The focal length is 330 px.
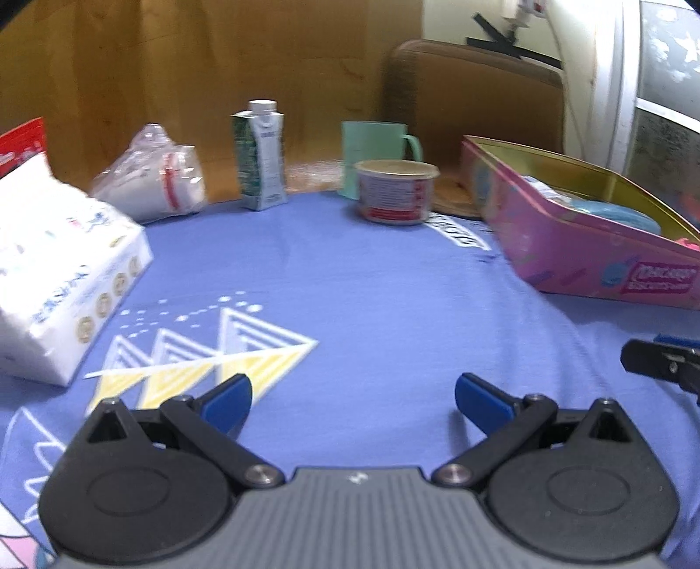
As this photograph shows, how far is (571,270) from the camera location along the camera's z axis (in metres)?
0.21

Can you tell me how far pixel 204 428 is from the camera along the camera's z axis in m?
0.07

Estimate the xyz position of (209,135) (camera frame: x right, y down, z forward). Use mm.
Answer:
(-212, -234, 391)

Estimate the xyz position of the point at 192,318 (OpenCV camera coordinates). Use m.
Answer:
(-0.110, 0.012, 0.200)

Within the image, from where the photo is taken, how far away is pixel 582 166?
16.66 inches

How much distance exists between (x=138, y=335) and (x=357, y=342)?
0.15 metres

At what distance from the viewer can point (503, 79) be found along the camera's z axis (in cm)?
39.8

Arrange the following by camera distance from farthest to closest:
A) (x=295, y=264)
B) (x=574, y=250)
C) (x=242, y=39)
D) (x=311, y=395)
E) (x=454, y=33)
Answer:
(x=454, y=33) > (x=242, y=39) > (x=295, y=264) > (x=574, y=250) > (x=311, y=395)

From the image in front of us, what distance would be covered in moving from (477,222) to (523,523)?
0.34m

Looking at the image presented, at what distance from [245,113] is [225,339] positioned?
273 millimetres

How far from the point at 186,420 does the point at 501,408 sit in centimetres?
9.9

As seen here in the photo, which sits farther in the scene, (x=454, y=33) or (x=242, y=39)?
(x=454, y=33)

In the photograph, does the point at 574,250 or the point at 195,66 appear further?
the point at 195,66

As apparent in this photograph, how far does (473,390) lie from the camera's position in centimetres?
12.3

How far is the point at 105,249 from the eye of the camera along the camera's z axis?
183 mm

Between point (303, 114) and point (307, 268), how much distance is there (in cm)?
29.2

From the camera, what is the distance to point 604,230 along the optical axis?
0.615ft

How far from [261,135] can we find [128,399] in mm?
301

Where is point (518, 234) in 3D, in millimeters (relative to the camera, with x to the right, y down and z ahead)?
(134, -55, 247)

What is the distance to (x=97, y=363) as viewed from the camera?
0.520 feet

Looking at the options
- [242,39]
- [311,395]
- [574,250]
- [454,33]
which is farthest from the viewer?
[454,33]

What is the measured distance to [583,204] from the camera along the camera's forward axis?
294mm
